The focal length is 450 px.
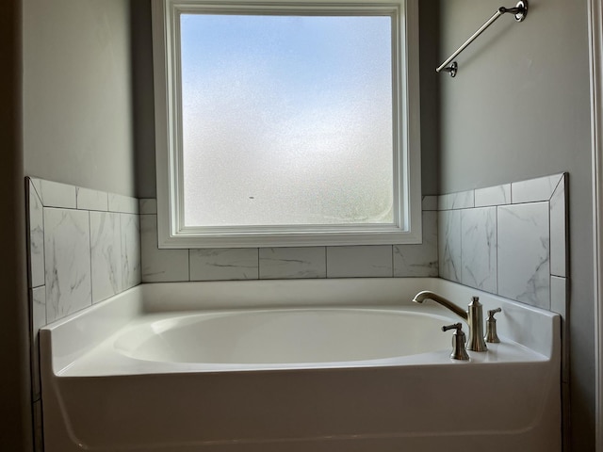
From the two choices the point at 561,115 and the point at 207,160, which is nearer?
the point at 561,115

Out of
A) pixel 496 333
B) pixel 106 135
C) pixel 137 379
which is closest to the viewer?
pixel 137 379

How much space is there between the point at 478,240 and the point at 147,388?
1326 mm

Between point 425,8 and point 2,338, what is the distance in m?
2.24

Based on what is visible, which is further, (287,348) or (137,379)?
(287,348)

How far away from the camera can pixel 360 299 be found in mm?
2260

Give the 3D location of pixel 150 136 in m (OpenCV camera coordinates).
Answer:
(-0.73, -0.44, 2.19)

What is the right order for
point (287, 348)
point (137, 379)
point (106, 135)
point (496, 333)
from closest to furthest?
point (137, 379), point (496, 333), point (106, 135), point (287, 348)

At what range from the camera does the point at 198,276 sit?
2.22m

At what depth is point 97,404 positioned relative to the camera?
4.06 ft

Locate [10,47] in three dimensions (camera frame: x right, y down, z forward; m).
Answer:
(-0.74, -0.46, 1.16)

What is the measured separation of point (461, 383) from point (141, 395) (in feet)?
2.93

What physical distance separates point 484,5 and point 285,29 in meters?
1.00

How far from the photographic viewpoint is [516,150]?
1.53 metres

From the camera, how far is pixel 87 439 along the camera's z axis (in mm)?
1233

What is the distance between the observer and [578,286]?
123 centimetres

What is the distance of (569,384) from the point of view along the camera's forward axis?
4.24 feet

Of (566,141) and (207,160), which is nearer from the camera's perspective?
(566,141)

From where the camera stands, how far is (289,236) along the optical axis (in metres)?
2.24

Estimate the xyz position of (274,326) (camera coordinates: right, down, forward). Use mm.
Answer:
(-126, 470, 2119)

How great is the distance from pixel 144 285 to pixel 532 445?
1.69m

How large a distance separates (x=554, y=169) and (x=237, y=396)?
112cm

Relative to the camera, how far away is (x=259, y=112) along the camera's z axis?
7.62 ft
